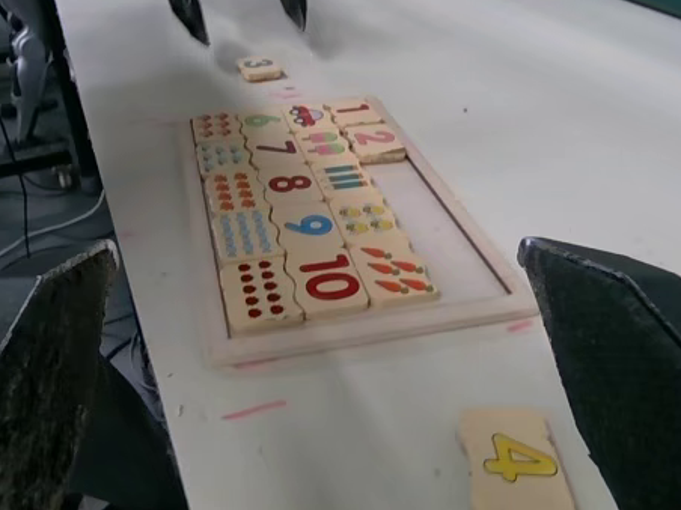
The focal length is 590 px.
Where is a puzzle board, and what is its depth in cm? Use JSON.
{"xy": [461, 285], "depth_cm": 23.8}
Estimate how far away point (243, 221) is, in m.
0.275
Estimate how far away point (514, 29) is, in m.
0.483
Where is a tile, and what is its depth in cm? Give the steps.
Location: (256, 288)
Edges: (225, 301), (293, 288)
Span in the image = sqrt((293 - 225)^2 + (301 - 288)^2) = 69 px
Real span: about 2.8 cm
Depth = focal length * real span / span in the image = 590 * 2.8 / 69 = 23.9 cm
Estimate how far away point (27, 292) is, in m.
0.072
